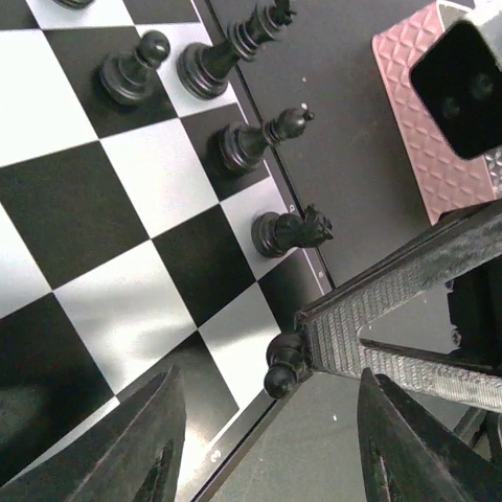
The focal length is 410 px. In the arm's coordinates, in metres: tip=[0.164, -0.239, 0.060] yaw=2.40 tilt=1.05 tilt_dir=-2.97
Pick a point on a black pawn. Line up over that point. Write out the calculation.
Black pawn: at (130, 81)
Going straight down, the gripper lands at: (180, 392)
Offset right in the picture ~ -0.033 m
Offset up in the picture ~ 0.084 m
Picture right, in the arm's axes = (cos(yaw), sin(yaw)) = (cos(2.40), sin(2.40)) = (-0.737, 0.675)
Picture up, in the arm's axes = (-sin(yaw), cos(yaw)) = (-0.675, -0.737)
Move = offset right * picture right + offset up * picture up = -0.033 * (-0.737, 0.675) + 0.084 * (-0.675, -0.737) = (-0.032, -0.084) m
Goal = tip + move = (0.164, -0.239) + (-0.032, -0.084) = (0.132, -0.323) m
Distance to move = sqrt((-0.032)**2 + (-0.084)**2) = 0.090 m
Lined up to begin with (within 0.02 m)? 0.090 >= 0.02, so no
